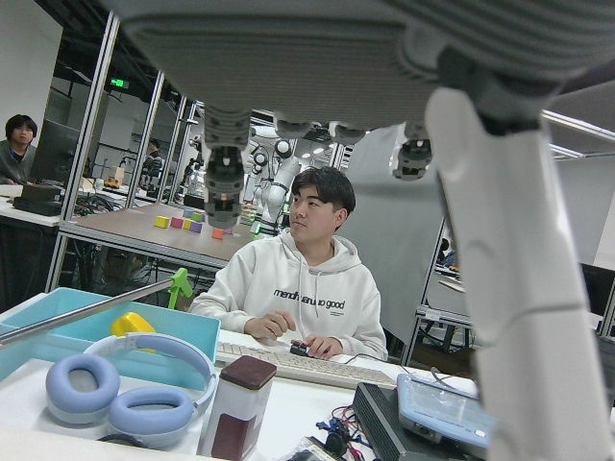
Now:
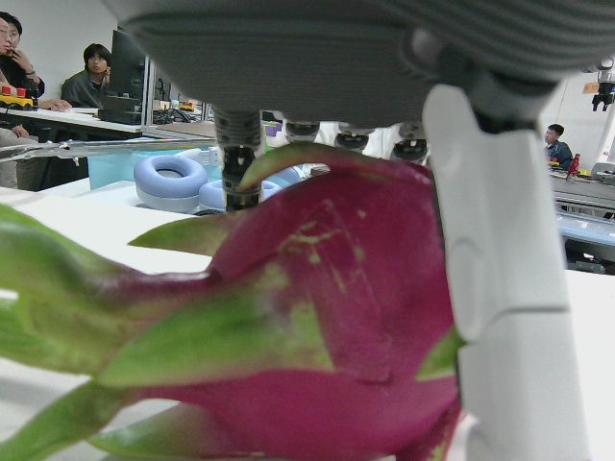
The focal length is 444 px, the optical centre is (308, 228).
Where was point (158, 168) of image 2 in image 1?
[71, 370]
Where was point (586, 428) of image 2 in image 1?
out of view
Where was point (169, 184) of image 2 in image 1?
[80, 401]
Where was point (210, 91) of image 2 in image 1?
on the gripper
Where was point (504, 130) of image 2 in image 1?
on the gripper
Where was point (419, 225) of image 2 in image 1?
out of view
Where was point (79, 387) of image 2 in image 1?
out of view
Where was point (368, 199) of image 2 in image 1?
out of view
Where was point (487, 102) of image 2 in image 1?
on the gripper
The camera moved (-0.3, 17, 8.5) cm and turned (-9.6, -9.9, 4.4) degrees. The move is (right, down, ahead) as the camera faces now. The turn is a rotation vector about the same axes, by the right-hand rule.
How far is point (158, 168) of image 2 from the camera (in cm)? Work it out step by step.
Match in image 1: (71, 370)
Lens distortion: small
Corrected for the turn = (71, 370) rotated by (9.6, 9.9, -4.4) degrees = (176, 298)
Shift in y = 298 - 168 = 130 px
Pixels from centre = 298 - 228 = 70 px
Depth = (focal length * move down - pixels from centre * move ahead) / shift = (444 * 17 - 70 * 8.5) / 130 = (7548 - 595) / 130 = 6953 / 130 = 53.5 cm
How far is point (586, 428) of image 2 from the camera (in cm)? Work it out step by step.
Match in image 1: out of view, so can't triangulate
Depth: about 6.5 cm
